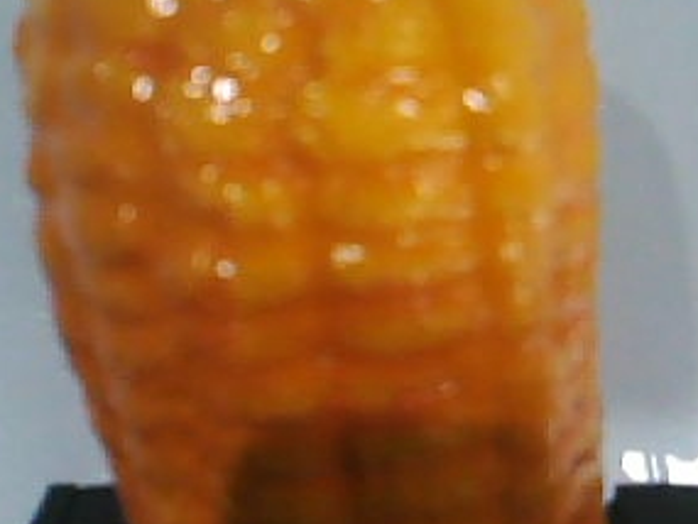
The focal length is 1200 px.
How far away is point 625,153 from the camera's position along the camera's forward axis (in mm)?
133

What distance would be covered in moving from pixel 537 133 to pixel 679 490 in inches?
1.74

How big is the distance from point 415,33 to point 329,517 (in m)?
0.032

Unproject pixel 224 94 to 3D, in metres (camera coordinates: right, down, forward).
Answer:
(-0.008, -0.010, 0.074)

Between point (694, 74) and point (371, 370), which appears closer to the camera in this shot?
point (371, 370)

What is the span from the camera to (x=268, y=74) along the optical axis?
7.4cm

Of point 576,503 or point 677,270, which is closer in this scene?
point 576,503

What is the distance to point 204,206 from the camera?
7.5 centimetres

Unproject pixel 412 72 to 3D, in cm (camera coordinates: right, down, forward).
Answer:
(0.4, -1.2, 7.4)

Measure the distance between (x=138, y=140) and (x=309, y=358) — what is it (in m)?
0.017

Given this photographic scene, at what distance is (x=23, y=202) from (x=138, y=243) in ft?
0.246

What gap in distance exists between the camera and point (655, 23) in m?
0.128

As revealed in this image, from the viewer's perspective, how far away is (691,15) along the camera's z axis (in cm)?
12.7

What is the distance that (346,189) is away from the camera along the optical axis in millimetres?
74

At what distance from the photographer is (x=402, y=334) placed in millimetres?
77

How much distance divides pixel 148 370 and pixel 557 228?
29 millimetres

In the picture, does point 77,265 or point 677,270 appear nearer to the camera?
point 77,265

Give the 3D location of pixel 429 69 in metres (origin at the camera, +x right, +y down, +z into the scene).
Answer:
(0.005, -0.012, 0.074)

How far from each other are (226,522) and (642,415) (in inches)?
2.93

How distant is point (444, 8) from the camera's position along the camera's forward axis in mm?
74

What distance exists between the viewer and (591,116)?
0.084m
